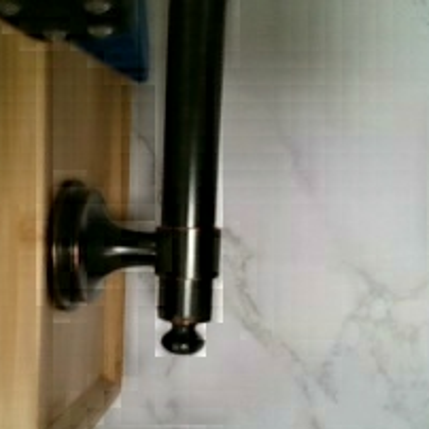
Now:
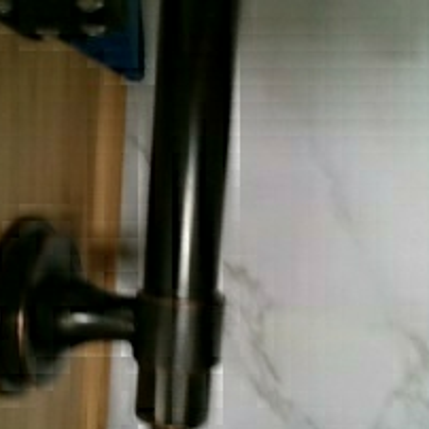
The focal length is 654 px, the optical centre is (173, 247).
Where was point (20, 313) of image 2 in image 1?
[75, 245]
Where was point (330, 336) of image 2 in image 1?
[298, 276]
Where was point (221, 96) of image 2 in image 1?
[212, 81]
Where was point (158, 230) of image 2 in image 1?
[170, 179]
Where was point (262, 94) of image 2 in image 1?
[235, 89]
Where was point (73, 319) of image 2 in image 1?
[112, 251]
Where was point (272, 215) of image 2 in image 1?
[248, 183]
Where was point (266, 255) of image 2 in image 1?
[245, 215]
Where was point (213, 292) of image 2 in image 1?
[213, 226]
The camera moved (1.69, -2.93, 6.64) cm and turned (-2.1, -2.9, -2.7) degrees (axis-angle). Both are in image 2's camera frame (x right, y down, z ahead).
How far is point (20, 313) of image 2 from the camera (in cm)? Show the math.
Same point in image 1: (75, 245)
Lens distortion: small
Corrected for the turn = (75, 245) rotated by (2.1, 2.9, 2.7) degrees = (109, 217)
Disparity in y = 217 − 313 = -96 px
Pixels from centre = 217 − 247 = -30 px
Depth = (focal length × move down − pixels from centre × move ahead) ÷ disparity = (654 × (-2.93) − (-30) × 6.64) ÷ (-96) = (-1916.22 − (-199.2)) ÷ (-96) = -1717.02 ÷ (-96) = 17.9 cm
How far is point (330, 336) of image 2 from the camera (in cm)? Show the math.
Same point in image 1: (298, 276)
Lens distortion: small
Corrected for the turn = (298, 276) rotated by (2.1, 2.9, 2.7) degrees = (332, 259)
Disparity in y = 259 − 336 = -77 px
Pixels from centre = 259 − 247 = 12 px
Depth = (focal length × move down − pixels from centre × move ahead) ÷ disparity = (654 × (-2.93) − 12 × 6.64) ÷ (-77) = (-1916.22 − 79.68) ÷ (-77) = -1995.9 ÷ (-77) = 25.9 cm
